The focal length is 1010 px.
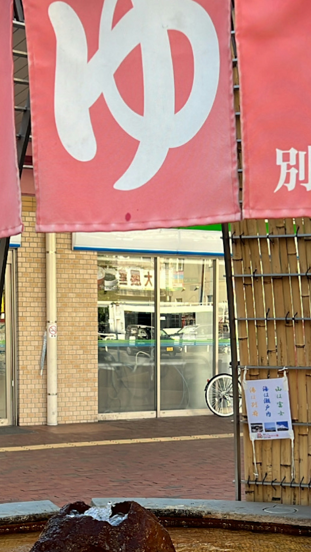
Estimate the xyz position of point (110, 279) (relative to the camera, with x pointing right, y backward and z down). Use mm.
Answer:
(-843, -18971, 87)

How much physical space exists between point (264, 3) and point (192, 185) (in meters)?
0.65

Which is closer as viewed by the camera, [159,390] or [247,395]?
[247,395]

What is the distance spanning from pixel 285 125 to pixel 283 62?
0.68 feet

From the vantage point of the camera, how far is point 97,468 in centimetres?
1294

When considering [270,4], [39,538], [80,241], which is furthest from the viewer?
[80,241]

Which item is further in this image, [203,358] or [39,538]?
[203,358]

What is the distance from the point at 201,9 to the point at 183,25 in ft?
0.27

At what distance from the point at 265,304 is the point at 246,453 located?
1.24 meters

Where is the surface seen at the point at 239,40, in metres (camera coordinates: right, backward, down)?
(0.29, -3.55, -0.79)

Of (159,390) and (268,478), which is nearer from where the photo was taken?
(268,478)

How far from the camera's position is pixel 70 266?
1823cm

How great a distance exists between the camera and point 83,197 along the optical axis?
3805 millimetres

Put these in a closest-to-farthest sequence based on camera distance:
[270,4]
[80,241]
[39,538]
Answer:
[270,4] → [39,538] → [80,241]

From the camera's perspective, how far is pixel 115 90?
3765mm

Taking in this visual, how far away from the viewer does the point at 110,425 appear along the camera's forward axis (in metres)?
18.3

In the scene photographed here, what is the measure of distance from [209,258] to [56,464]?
7830 millimetres

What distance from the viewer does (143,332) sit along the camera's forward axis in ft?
64.0

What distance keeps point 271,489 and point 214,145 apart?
4.98 metres

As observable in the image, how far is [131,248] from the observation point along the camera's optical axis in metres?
18.8

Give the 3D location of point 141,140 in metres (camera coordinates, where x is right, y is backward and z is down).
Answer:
(-0.05, -3.72, -0.48)

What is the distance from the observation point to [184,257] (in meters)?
20.0

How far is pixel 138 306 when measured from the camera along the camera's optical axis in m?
19.5
